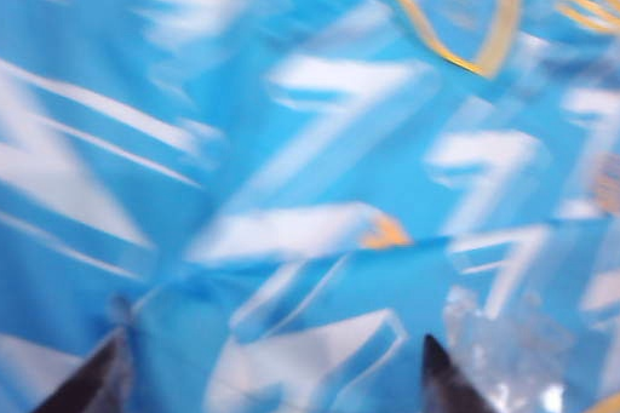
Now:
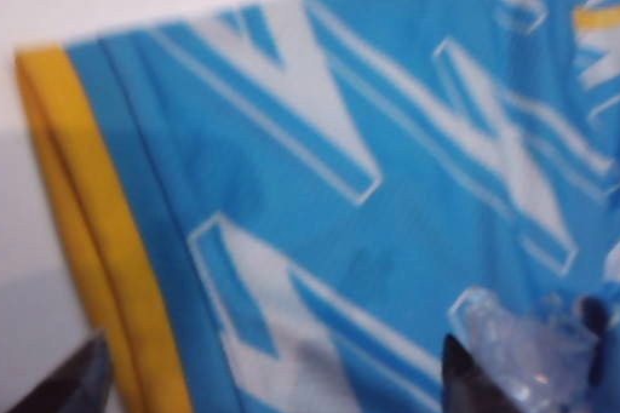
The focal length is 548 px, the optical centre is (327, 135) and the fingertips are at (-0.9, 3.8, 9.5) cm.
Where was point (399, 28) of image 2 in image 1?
out of view
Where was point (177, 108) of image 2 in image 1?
out of view
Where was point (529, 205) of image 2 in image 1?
[76, 209]
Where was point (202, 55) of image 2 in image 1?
out of view
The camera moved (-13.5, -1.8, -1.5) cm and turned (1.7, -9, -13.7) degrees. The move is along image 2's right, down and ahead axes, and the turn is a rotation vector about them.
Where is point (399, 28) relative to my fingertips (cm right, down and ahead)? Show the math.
Match in image 1: out of view, so can't triangulate
Depth by eye ≈ 20.9 cm
Right of the camera = (x - centre x) × depth / focal length = (399 - 327) × 20.9 / 548 = 2.7 cm
Down from the camera = (y - centre y) × depth / focal length = (28 - 135) × 20.9 / 548 = -4.1 cm
Offset = (right, down, depth) - fingertips = (2.7, -4.1, 20.9) - (-0.9, 3.8, 9.5) = (3.6, -7.9, 11.4) cm
If I closed now, would that point be between the fingertips? no
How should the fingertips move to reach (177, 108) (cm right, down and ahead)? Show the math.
Match in image 1: out of view, so can't triangulate
Depth by eye ≈ 16.0 cm
Right of the camera = (x - centre x) × depth / focal length = (177 - 327) × 16.0 / 548 = -4.4 cm
Down from the camera = (y - centre y) × depth / focal length = (108 - 135) × 16.0 / 548 = -0.8 cm
Offset = (right, down, depth) - fingertips = (-4.4, -0.8, 16.0) - (-0.9, 3.8, 9.5) = (-3.5, -4.6, 6.5) cm
If I closed now, would that point be between the fingertips? no
